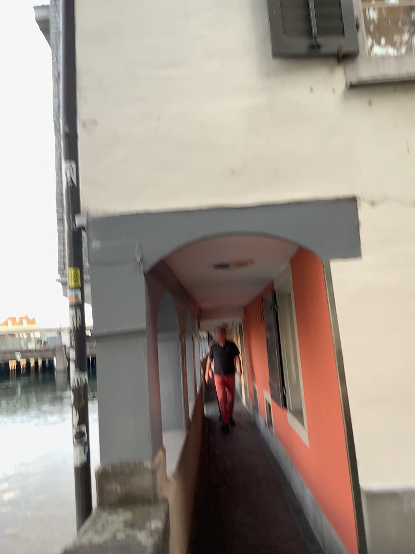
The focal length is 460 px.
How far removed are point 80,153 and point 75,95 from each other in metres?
0.38

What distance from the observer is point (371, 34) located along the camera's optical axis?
10.5 ft

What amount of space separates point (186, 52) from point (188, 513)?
10.3ft

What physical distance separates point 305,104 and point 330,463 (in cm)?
230

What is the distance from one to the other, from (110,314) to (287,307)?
2.45 metres

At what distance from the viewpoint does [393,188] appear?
2.77 meters

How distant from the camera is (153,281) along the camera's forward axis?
10.4 ft

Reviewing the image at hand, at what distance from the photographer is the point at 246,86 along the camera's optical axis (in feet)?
9.43

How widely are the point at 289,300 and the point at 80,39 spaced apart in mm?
2969

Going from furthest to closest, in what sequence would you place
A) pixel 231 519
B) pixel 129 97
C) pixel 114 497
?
pixel 231 519 > pixel 129 97 > pixel 114 497

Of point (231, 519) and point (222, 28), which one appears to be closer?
point (222, 28)

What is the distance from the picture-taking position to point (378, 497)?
252 centimetres

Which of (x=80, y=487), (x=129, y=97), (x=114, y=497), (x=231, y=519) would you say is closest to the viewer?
(x=114, y=497)

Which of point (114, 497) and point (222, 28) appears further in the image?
point (222, 28)

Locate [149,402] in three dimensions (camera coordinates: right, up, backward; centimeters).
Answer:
(-35, -75, -271)

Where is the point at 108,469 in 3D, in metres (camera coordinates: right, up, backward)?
(-0.57, -1.10, -2.62)

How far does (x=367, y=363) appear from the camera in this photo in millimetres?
2637

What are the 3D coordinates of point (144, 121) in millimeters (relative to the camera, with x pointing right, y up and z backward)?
(-396, 961, -2879)

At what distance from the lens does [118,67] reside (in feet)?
9.59

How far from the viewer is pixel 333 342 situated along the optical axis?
2809 millimetres

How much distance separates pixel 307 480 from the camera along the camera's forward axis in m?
3.59

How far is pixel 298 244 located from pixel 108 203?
119 cm

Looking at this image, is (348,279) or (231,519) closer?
(348,279)
